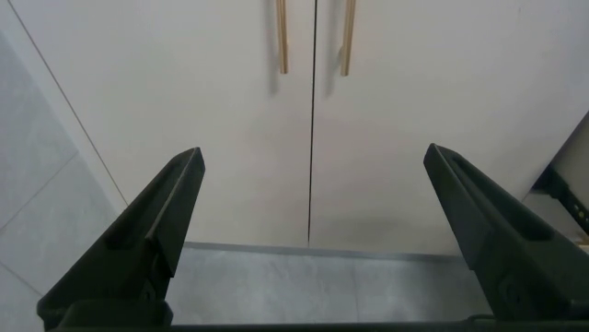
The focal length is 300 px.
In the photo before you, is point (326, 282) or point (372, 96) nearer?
point (372, 96)

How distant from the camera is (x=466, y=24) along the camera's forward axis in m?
0.36

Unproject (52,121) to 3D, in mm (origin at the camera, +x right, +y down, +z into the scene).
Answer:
(-378, -74, 467)

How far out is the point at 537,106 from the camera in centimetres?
43.1

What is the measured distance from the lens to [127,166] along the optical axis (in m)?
0.54

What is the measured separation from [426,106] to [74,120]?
547mm

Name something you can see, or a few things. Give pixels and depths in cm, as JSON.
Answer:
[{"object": "double cabinet doors", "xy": [313, 138], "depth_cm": 48.2}]

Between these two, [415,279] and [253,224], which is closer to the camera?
[253,224]

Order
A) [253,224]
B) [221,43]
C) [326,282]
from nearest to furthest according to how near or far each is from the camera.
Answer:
[221,43], [253,224], [326,282]

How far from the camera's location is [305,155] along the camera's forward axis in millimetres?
505

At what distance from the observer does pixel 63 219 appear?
50.6cm

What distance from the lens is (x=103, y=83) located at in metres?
0.43

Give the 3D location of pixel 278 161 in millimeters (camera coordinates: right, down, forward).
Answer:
(-25, -11, 516)

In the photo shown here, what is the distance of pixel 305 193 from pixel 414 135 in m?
0.22

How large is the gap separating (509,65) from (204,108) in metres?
0.42

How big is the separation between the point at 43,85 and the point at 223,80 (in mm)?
271

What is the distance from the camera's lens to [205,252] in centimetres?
81.7

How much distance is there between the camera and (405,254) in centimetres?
78.9
